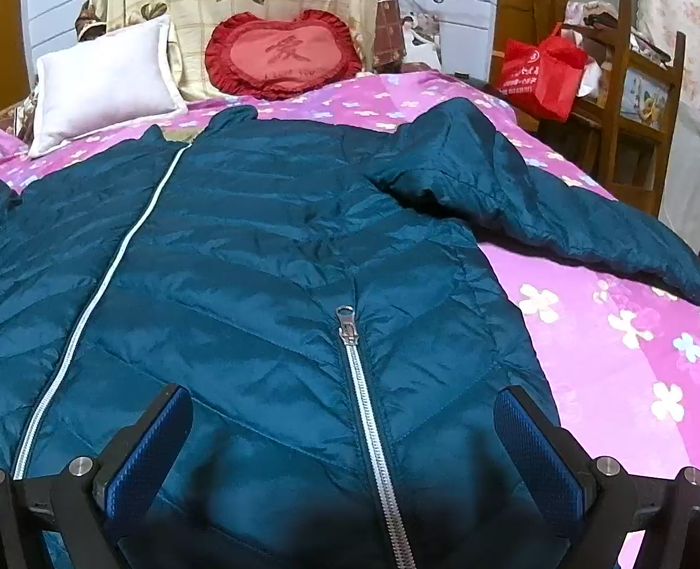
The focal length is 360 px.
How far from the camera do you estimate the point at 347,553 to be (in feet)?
0.351

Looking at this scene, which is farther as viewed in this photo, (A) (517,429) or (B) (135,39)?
(B) (135,39)

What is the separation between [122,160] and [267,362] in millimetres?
401

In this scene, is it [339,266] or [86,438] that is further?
[339,266]

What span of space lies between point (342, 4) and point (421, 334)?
1.115 metres

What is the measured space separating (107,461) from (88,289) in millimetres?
208

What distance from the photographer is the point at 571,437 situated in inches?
2.98

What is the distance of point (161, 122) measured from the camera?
0.644m

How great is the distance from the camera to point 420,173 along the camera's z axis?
281 millimetres

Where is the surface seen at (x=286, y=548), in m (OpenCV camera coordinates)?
(-0.023, 0.098, 0.106)

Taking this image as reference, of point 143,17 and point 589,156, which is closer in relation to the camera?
point 143,17

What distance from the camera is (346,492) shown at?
128 millimetres

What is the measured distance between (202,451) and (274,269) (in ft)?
0.413

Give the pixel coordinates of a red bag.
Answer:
[542, 68]

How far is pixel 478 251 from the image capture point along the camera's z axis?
25.6 centimetres

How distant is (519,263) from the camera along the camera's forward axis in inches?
11.16

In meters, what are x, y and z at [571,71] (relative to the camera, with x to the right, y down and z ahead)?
(0.714, -0.677, 0.838)

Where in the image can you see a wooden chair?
[638, 106]

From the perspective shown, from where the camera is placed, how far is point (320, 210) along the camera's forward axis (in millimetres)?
305
